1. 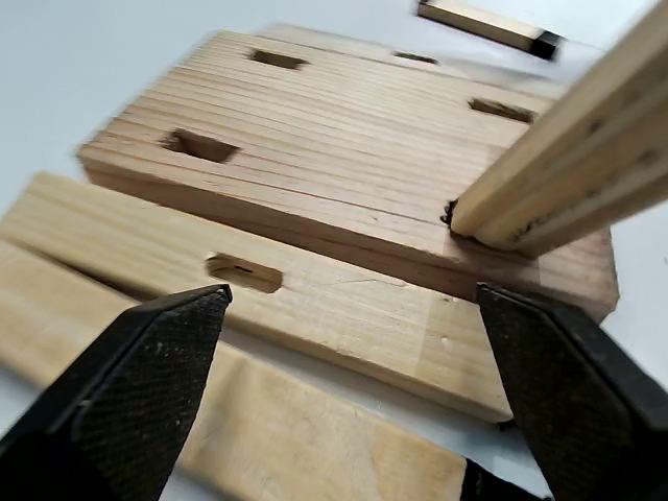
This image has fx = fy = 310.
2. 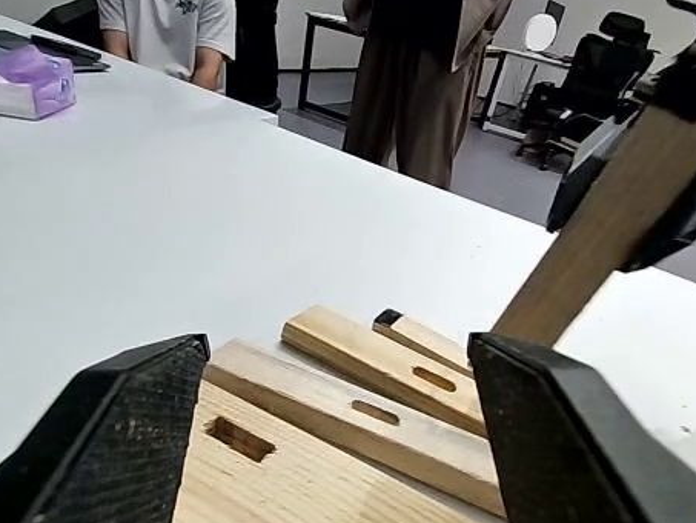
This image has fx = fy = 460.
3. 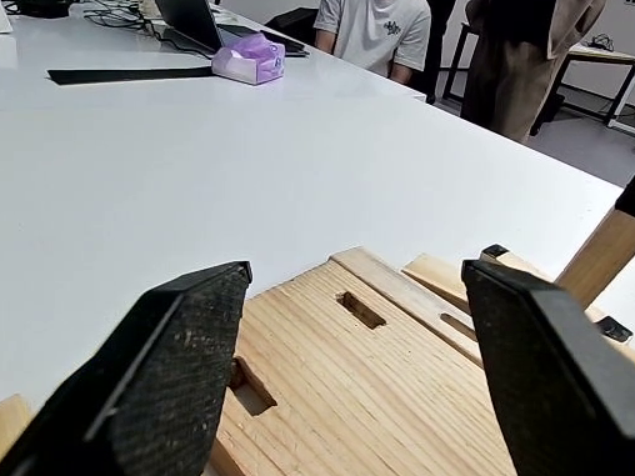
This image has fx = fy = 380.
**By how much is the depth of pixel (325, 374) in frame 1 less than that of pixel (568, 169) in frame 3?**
480mm

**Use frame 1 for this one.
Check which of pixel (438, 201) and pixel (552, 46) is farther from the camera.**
pixel (552, 46)

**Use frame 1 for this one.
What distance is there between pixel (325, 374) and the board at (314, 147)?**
104mm

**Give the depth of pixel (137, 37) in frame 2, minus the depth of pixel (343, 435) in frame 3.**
1061mm

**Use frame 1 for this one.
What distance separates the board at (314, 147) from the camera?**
152mm

